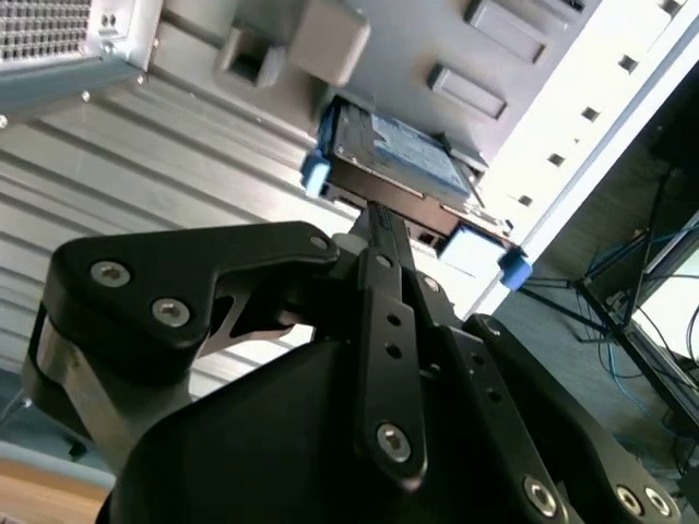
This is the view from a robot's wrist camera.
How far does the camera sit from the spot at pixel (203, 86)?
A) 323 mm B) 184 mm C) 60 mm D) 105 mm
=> A
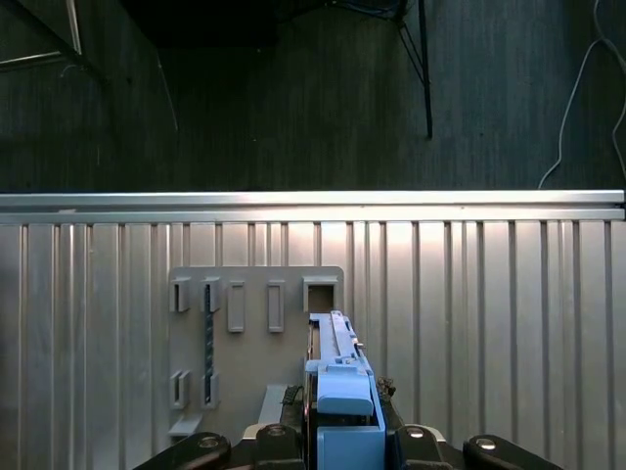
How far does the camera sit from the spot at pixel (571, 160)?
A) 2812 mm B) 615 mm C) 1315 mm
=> C
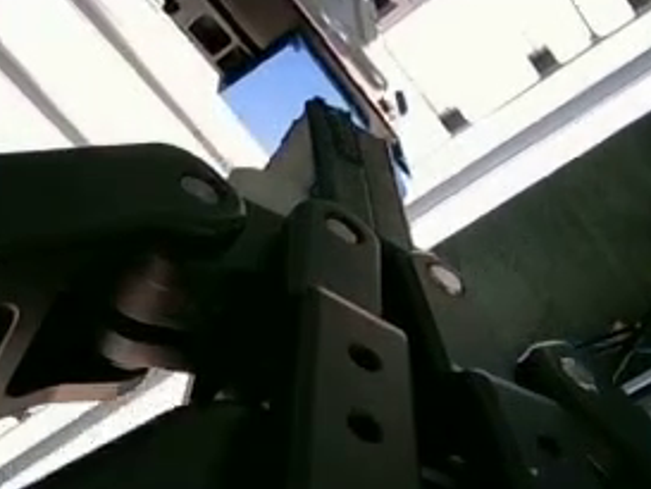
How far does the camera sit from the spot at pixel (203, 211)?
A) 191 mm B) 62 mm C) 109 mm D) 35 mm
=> C
